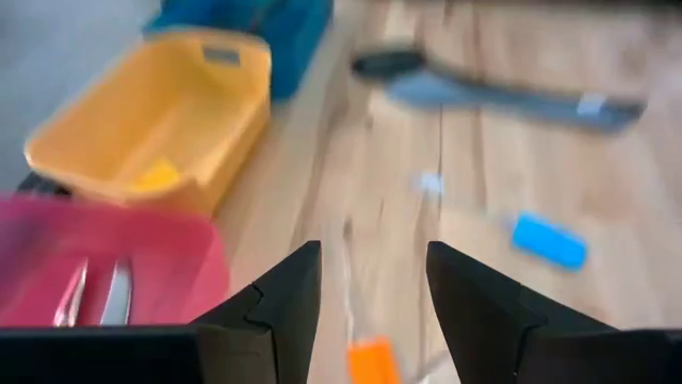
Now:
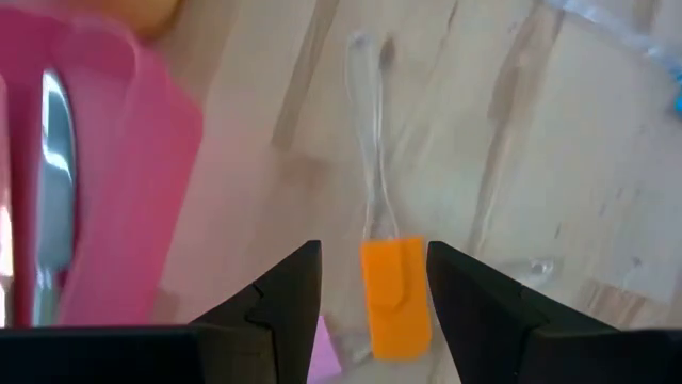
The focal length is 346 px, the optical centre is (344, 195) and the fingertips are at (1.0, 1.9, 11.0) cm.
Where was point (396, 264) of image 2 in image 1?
[374, 361]
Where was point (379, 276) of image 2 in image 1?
[364, 371]
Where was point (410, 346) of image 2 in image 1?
out of view
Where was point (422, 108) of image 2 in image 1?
[373, 257]
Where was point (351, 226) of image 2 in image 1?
[338, 340]
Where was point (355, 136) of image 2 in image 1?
[334, 278]
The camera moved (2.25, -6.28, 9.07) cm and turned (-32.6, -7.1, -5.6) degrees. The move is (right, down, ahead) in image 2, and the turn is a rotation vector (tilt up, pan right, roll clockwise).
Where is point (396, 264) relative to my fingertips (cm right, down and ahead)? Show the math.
Match in image 1: (374, 361)
Lens distortion: small
With the camera's turn undone = (374, 361) rotated by (32.6, 7.1, 5.6) degrees = (408, 158)
Parallax in y = 158 - 264 = -106 px
Pixels from centre = 158 - 195 = -37 px
Depth = (focal length × move down - pixels from centre × move ahead) / parallax = (346 × (-6.28) - (-37) × 9.07) / (-106) = (-2172.88 - (-335.59)) / (-106) = -1837.29 / (-106) = 17.3 cm
Right of the camera = (x - centre x) × depth / focal length = (396 - 344) × 17.3 / 346 = 2.6 cm
Down from the camera = (y - centre y) × depth / focal length = (264 - 195) × 17.3 / 346 = 3.5 cm
From the fingertips = (right, down, depth) - fingertips = (2.6, 3.5, 17.3) - (1.0, 1.9, 11.0) = (1.6, 1.6, 6.3) cm
If I closed now, would that point be between the fingertips? no
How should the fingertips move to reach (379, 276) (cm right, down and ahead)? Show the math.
Match in image 1: (364, 371)
Lens distortion: small
With the camera's turn undone = (364, 371) rotated by (32.6, 7.1, 5.6) degrees = (398, 165)
Parallax in y = 165 - 276 = -111 px
Pixels from centre = 165 - 195 = -30 px
Depth = (focal length × move down - pixels from centre × move ahead) / parallax = (346 × (-6.28) - (-30) × 9.07) / (-111) = (-2172.88 - (-272.1)) / (-111) = -1900.78 / (-111) = 17.1 cm
Right of the camera = (x - centre x) × depth / focal length = (379 - 344) × 17.1 / 346 = 1.7 cm
Down from the camera = (y - centre y) × depth / focal length = (276 - 195) × 17.1 / 346 = 4.0 cm
From the fingertips = (right, down, depth) - fingertips = (1.7, 4.0, 17.1) - (1.0, 1.9, 11.0) = (0.7, 2.1, 6.1) cm
If I closed now, would that point be between the fingertips? no
